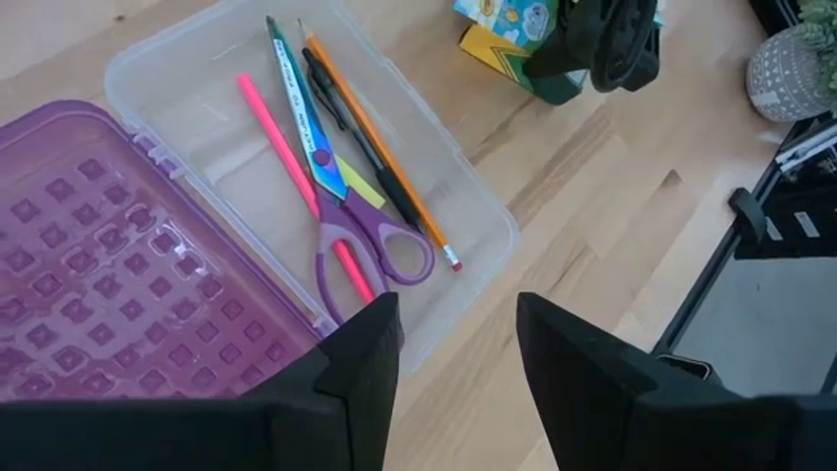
Viewed in portrait after a clockwise quarter-turn, does the pink pencil at [251, 93] lie toward the bottom or top?
Top
Would shifting the gripper to the left, as the camera sees it, shrink its sideways misalignment with the pink pencil at [251, 93]?
Yes
If this photo were flipped upside down, would the purple-blue scissors appear below the pink pencil at [251, 93]?
No
